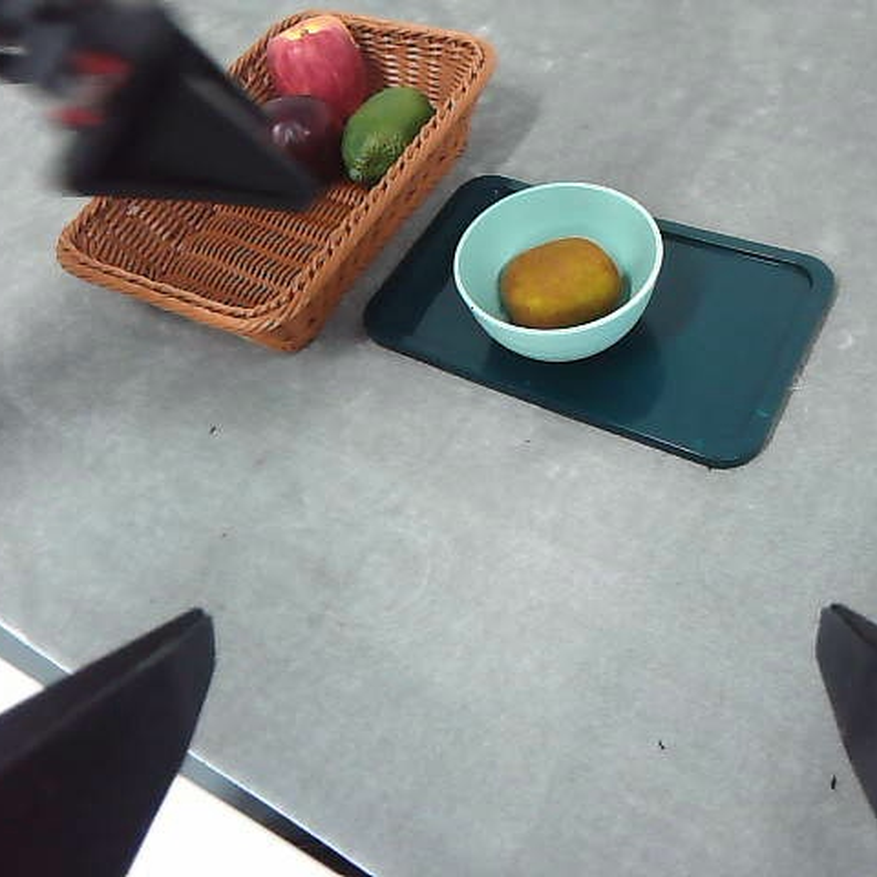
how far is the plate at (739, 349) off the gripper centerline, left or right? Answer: Right: 13 cm.
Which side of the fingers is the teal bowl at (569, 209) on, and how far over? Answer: Right: 3 cm.
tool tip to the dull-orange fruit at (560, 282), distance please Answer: About 37 cm.
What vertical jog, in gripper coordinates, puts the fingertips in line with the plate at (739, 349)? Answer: Down: 6 cm.
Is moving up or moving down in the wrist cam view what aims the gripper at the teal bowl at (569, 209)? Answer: Up.
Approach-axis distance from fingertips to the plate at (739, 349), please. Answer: About 37 cm.
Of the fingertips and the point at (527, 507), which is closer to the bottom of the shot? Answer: The fingertips.
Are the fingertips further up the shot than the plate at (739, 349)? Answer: No.
